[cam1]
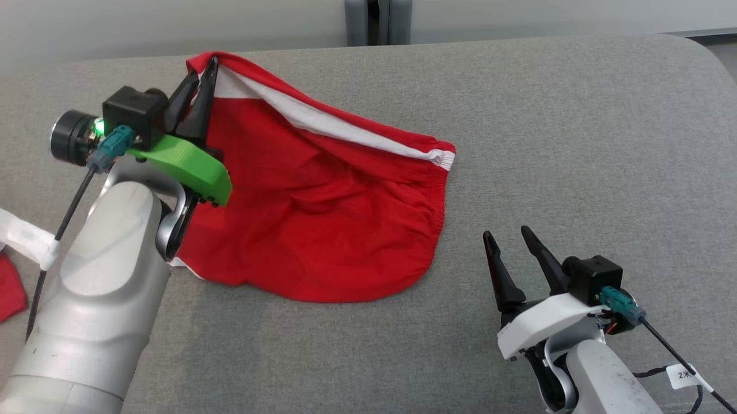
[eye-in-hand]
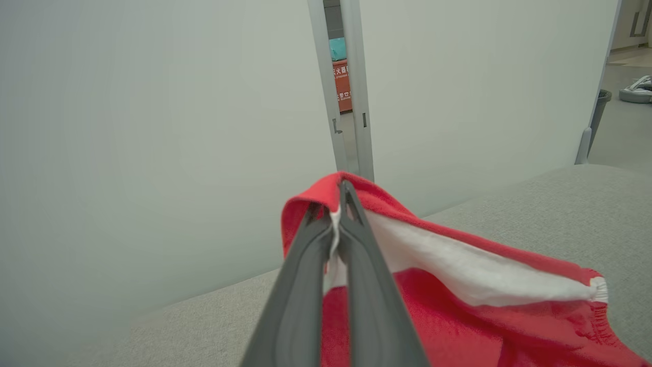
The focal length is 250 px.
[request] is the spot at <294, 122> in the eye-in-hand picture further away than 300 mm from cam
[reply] Yes
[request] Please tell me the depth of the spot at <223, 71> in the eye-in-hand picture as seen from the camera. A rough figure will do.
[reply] The spot at <223, 71> in the eye-in-hand picture appears at a camera distance of 473 mm.
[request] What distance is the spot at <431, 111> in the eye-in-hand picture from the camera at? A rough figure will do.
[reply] From where the picture was taken, the spot at <431, 111> in the eye-in-hand picture is about 640 mm away.
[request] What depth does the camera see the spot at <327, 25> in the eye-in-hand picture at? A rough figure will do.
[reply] Along the camera's viewing axis, the spot at <327, 25> in the eye-in-hand picture is 502 mm out.
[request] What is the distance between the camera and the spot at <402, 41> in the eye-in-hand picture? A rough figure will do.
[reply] By my estimate, the spot at <402, 41> in the eye-in-hand picture is 546 mm from the camera.
